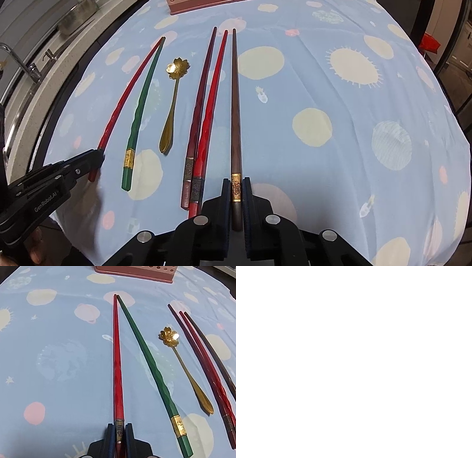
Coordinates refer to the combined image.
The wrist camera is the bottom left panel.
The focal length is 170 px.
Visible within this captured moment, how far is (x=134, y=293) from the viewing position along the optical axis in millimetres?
268

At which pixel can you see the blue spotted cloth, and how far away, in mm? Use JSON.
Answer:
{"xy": [39, 351], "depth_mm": 158}

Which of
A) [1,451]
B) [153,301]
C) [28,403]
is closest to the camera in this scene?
[1,451]

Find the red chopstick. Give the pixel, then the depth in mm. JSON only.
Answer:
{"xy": [117, 361], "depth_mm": 165}

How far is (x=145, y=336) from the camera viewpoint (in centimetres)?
20.0

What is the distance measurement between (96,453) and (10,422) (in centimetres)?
8.3

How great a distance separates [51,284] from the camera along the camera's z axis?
0.250m

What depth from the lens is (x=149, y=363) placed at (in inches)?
6.75

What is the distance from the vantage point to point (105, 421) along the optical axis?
12.5 cm

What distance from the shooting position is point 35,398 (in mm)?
126

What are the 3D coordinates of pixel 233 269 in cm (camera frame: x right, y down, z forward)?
(81.1, -70.5, 82.9)

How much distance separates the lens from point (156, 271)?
32.4cm

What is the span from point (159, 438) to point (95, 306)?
185 mm

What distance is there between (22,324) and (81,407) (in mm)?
135

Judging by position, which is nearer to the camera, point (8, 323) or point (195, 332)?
point (8, 323)

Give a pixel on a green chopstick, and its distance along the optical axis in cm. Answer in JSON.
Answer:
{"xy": [151, 369], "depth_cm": 16.7}

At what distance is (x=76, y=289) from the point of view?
24.8cm

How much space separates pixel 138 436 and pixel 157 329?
0.144 metres

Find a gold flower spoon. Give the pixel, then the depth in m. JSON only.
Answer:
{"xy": [186, 372], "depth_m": 0.176}

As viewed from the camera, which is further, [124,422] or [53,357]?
[53,357]

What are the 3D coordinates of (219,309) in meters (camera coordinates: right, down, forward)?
(0.243, -0.136, 0.330)
